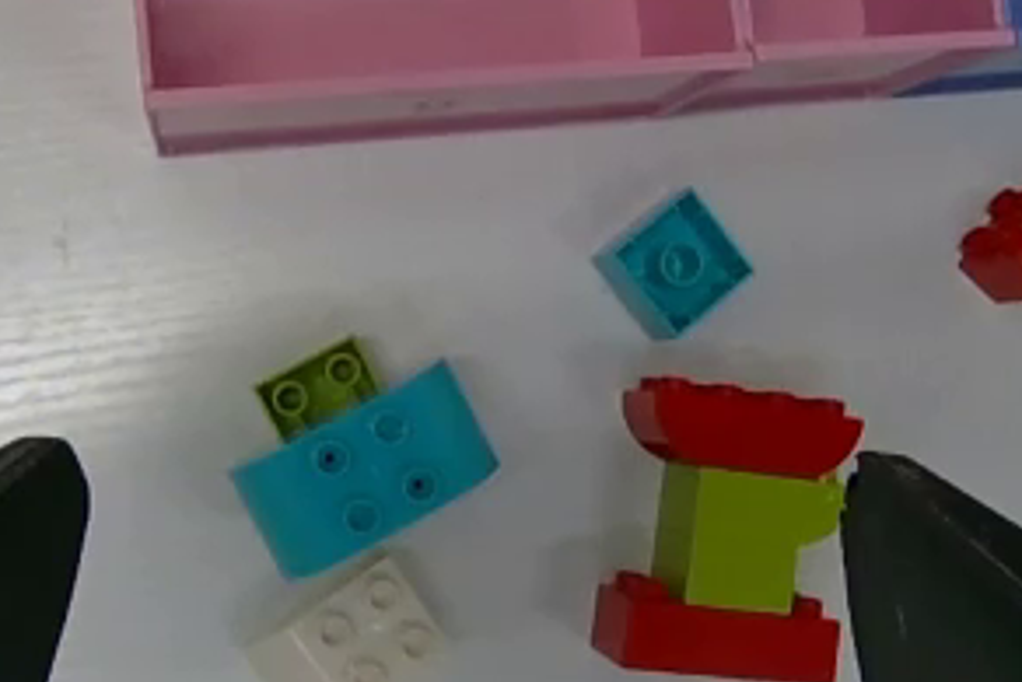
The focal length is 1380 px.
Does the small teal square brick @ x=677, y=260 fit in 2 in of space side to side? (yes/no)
Yes.

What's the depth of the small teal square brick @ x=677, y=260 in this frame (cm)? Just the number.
40.5

